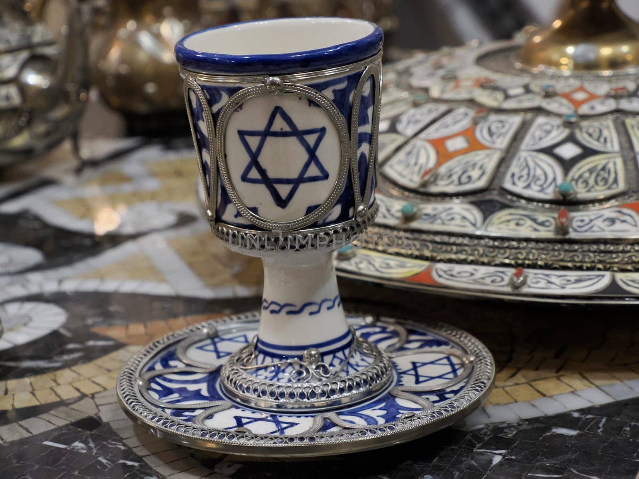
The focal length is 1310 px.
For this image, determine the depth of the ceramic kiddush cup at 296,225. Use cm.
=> 46.2
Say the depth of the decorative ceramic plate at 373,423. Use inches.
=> 18.3
